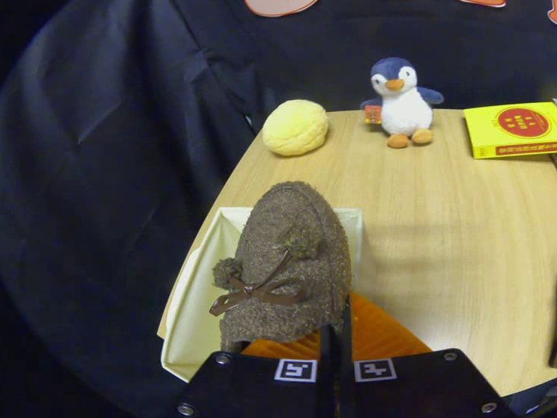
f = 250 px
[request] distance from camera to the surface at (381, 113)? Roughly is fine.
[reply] 48 centimeters
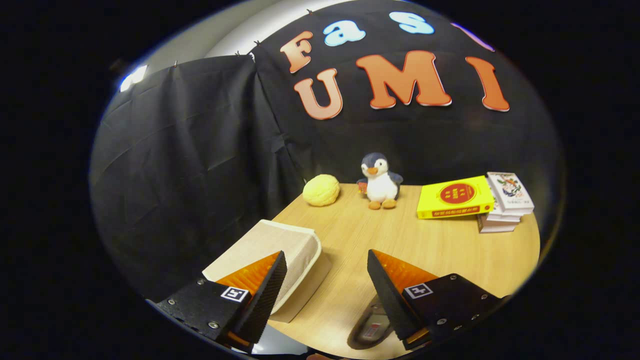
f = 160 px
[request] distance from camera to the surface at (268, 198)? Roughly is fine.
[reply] 112 centimeters
